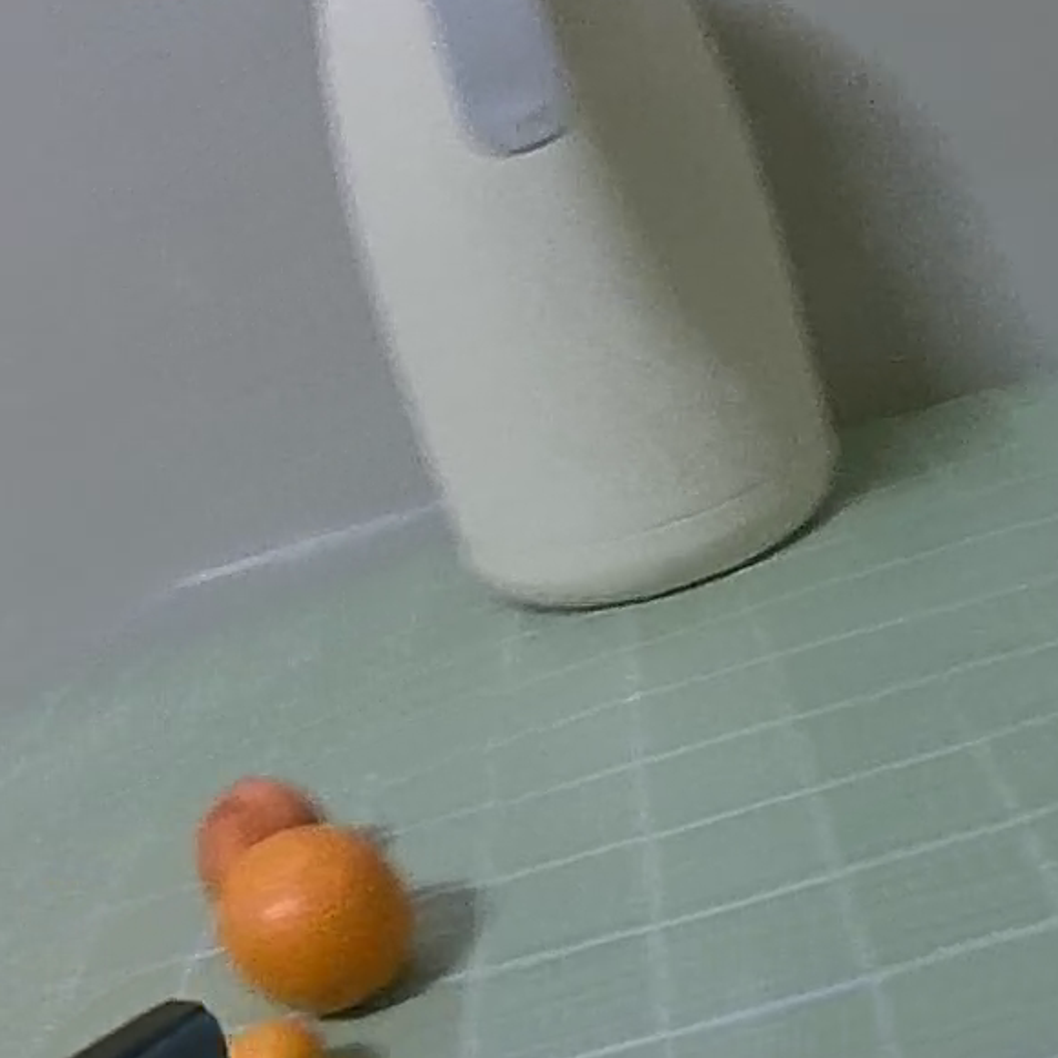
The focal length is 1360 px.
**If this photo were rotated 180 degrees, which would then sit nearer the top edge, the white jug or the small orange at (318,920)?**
the small orange

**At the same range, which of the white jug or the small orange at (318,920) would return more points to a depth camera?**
the white jug

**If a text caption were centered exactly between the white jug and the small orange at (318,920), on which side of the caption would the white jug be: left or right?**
right

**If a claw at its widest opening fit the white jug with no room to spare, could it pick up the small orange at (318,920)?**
yes

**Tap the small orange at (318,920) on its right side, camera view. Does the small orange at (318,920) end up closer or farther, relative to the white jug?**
farther

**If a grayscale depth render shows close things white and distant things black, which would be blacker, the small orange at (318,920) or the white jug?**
the white jug

